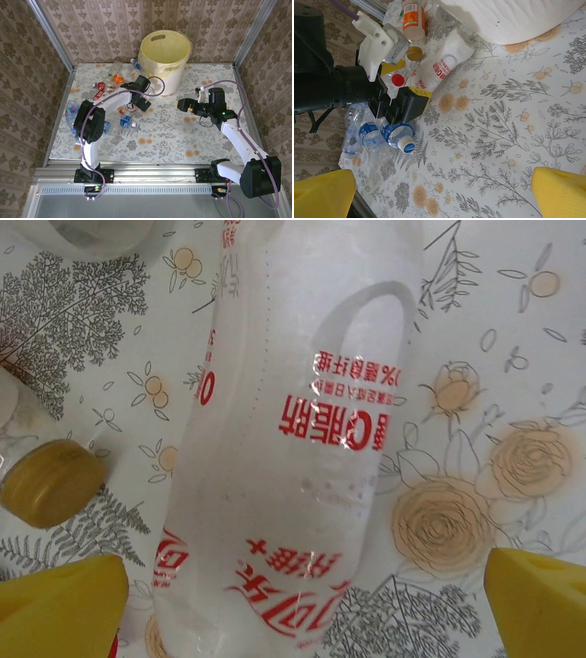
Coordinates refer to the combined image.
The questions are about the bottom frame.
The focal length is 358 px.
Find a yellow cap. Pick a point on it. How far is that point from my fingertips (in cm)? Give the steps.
Where the fingertips would meet: at (302, 569), depth ≈ 9.4 cm
Yellow cap: at (50, 481), depth ≈ 15.3 cm
Ahead = object depth − fingertip depth = 15.3 − 9.4 = 5.9 cm
Right of the fingertips ≈ -10.8 cm
Down from the fingertips ≈ -1.6 cm
Total distance = √(ahead² + right² + down²) = √(5.9² + (-10.8)² + (-1.6)²) = 12.4 cm
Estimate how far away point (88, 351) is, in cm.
18.5
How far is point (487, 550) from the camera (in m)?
0.14
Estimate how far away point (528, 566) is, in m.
0.08
